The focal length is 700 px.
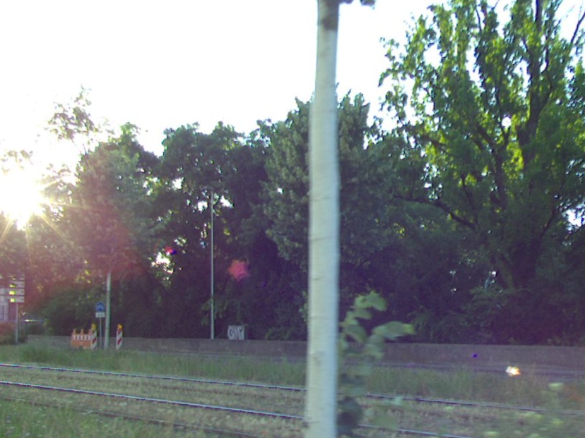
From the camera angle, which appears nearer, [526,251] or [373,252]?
[373,252]

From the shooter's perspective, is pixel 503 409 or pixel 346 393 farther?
pixel 346 393

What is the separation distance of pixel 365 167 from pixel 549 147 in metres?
10.7

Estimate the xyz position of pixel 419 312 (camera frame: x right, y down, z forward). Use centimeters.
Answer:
(538, 384, 2940)

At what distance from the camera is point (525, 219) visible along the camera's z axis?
27.0 metres

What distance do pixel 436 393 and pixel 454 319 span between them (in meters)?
16.6

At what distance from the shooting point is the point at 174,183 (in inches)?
1726

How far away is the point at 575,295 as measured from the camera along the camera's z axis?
24453 millimetres

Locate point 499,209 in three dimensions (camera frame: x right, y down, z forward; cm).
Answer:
(970, -40, 3296)

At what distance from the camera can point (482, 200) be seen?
88.0 feet

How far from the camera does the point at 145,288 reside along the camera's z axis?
1791 inches

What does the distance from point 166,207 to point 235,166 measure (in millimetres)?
7927

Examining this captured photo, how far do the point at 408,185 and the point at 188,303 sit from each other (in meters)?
17.0

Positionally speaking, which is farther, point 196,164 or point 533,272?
point 196,164

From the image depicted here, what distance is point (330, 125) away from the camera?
10.7ft

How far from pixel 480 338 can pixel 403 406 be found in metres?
18.2

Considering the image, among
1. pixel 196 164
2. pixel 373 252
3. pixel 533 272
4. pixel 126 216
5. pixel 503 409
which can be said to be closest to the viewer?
pixel 503 409

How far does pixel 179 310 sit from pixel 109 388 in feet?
88.8

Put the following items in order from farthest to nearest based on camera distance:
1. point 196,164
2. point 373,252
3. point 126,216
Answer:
point 196,164, point 126,216, point 373,252

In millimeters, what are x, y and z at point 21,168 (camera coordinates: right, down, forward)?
(-22774, -4062, 61191)

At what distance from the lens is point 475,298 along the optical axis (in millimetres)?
27285

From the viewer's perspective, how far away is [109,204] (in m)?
24.5

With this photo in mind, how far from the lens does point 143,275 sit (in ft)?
134
